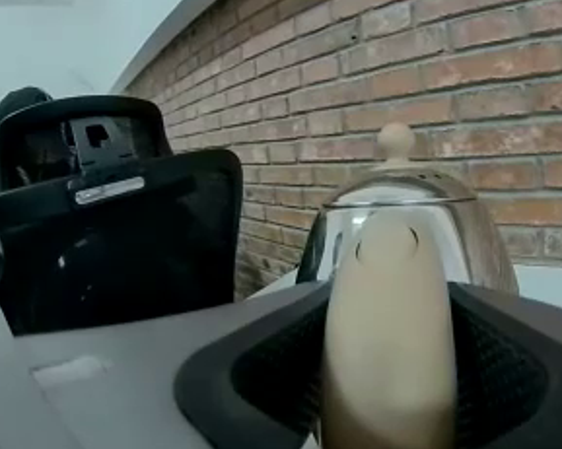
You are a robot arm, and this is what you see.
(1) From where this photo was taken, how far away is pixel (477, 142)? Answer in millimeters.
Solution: 381 mm
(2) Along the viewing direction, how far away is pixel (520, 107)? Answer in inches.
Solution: 12.1 in
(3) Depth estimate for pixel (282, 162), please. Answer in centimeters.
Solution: 79.1 cm
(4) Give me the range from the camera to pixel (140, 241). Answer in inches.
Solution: 19.7 in
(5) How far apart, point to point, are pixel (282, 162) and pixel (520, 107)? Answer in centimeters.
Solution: 59.1 cm
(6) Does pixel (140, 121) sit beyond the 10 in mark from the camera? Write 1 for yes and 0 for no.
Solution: 1
